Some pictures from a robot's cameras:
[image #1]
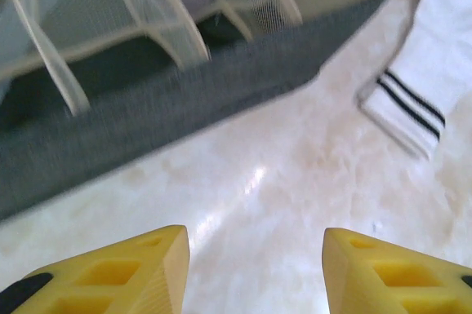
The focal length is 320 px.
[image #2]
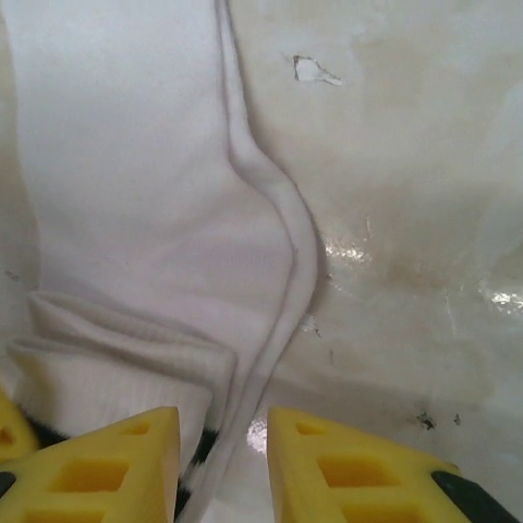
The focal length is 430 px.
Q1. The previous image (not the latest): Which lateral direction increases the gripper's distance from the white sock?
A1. Left

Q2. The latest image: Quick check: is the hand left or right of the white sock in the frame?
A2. Right

